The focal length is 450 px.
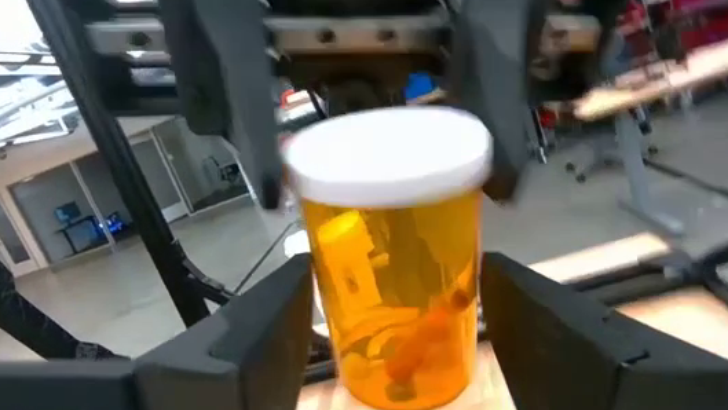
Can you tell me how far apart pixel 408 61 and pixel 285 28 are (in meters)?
0.046

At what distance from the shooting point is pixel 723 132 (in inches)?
134.94

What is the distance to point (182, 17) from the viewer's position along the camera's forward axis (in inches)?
4.87

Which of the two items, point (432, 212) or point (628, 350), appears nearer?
point (628, 350)

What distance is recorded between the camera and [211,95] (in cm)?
13.8

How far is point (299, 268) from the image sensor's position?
94mm

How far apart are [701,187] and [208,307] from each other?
3080mm

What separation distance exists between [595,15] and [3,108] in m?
5.879

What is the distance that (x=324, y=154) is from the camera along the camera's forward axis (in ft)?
0.294

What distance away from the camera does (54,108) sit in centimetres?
479.0

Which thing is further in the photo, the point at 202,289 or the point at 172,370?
the point at 202,289

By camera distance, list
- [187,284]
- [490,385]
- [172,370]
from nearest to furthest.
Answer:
[172,370] < [490,385] < [187,284]

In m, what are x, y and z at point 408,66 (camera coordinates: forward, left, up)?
(0.162, -0.016, 0.051)

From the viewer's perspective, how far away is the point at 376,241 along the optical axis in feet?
0.287

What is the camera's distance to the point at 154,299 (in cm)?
415.4

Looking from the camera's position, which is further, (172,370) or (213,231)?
(213,231)

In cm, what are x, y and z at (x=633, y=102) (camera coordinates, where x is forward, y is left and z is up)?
(216.6, -131.0, 49.9)

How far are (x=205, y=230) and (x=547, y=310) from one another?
18.883 ft

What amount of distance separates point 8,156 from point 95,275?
166.4 cm

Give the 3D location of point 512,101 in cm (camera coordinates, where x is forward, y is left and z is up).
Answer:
(10.4, -3.5, 2.4)

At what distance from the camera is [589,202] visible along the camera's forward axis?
311.9 cm

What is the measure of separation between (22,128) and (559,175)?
551.5 cm

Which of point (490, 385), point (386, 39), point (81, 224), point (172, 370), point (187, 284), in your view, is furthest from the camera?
point (81, 224)
